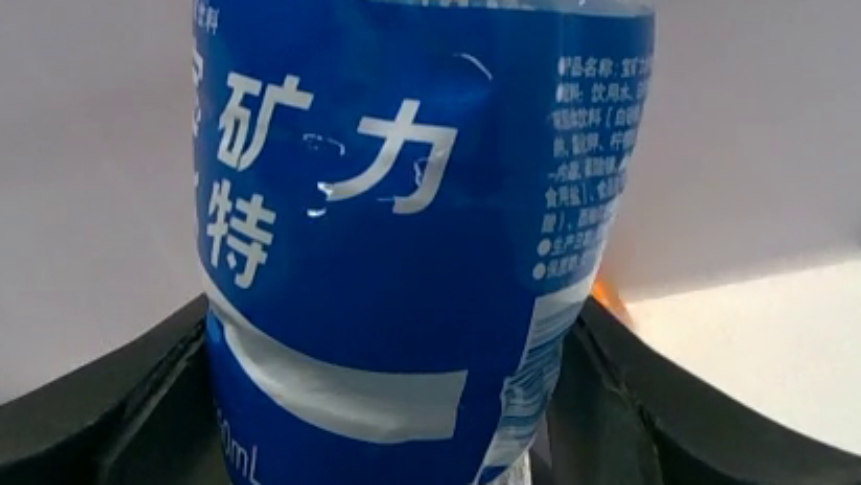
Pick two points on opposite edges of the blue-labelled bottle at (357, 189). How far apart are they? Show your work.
Real span ~ 5.1 cm
Endpoints: (197, 189), (621, 189)
Span in pixels = 621 - 197 = 424 px
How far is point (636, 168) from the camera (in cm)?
71.2
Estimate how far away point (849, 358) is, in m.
0.680
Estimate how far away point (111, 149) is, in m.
0.730
